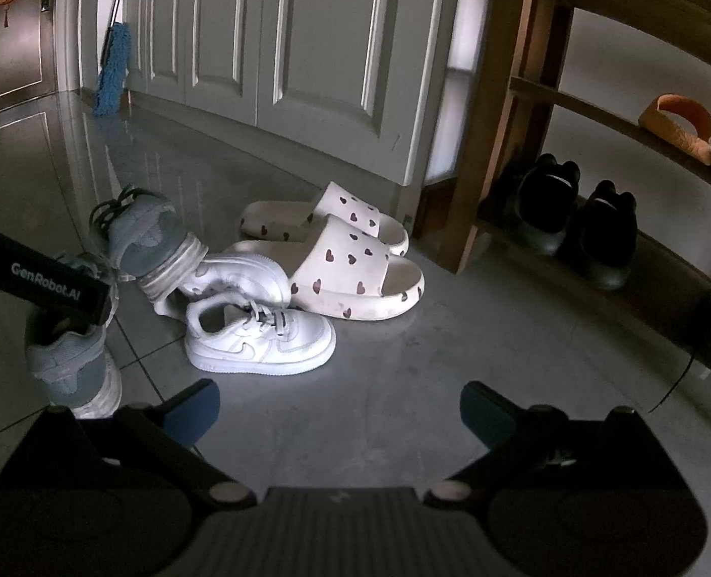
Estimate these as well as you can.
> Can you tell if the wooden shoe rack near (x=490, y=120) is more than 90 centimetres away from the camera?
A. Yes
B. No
B
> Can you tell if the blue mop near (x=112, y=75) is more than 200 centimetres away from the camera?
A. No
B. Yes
A
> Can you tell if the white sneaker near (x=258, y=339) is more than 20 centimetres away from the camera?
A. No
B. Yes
B
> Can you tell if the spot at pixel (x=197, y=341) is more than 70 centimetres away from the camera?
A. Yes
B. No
B
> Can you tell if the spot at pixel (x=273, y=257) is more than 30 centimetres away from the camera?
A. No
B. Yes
B
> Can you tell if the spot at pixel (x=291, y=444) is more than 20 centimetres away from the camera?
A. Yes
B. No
A
